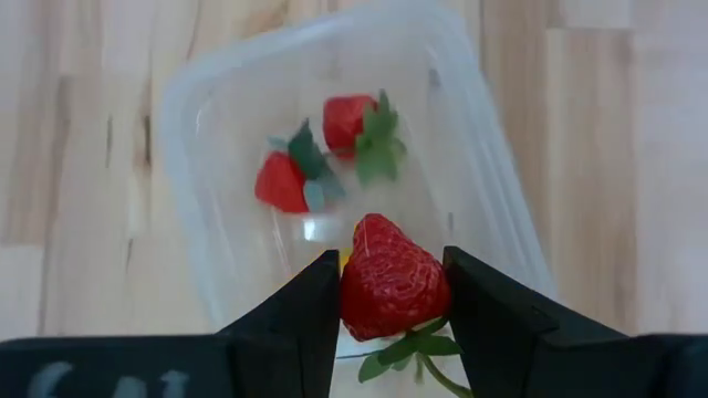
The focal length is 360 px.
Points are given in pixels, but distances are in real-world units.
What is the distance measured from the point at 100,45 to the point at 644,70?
28.9cm

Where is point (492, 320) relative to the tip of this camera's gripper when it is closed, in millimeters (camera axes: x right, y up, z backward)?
(17, -5, 37)

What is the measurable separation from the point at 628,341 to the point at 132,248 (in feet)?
0.68

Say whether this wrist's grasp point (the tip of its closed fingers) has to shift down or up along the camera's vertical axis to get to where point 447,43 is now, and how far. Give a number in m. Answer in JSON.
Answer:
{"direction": "up", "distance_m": 0.080}

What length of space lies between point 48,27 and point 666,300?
352 mm

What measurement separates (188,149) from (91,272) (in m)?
0.08

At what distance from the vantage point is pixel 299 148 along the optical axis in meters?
0.15

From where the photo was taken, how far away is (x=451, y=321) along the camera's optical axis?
9.5cm

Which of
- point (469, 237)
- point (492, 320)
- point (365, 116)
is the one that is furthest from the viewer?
point (469, 237)

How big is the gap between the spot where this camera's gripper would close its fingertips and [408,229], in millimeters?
72

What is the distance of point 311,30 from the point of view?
135 millimetres

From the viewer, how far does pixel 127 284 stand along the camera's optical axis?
182 mm

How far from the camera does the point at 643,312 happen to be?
17.4 centimetres

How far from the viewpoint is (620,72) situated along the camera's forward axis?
0.18 m

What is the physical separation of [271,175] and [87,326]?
0.13 metres

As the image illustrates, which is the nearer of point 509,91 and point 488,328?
point 488,328

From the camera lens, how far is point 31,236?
18.6 centimetres

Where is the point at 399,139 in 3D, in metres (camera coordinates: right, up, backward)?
(0.020, 0.029, -0.165)

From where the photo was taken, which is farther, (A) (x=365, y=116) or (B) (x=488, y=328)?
(A) (x=365, y=116)

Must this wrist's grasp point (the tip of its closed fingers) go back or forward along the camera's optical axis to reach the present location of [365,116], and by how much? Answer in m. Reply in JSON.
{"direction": "forward", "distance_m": 0.046}

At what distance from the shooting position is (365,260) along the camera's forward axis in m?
0.09

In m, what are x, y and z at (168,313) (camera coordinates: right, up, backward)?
(-0.096, -0.056, -0.181)

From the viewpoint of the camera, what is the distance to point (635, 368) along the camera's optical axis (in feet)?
0.13

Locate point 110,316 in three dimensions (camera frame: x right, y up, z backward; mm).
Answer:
(-127, -58, -181)

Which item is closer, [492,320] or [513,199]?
[492,320]

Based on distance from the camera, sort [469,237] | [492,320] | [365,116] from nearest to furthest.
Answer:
[492,320]
[365,116]
[469,237]

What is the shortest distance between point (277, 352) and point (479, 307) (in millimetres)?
48
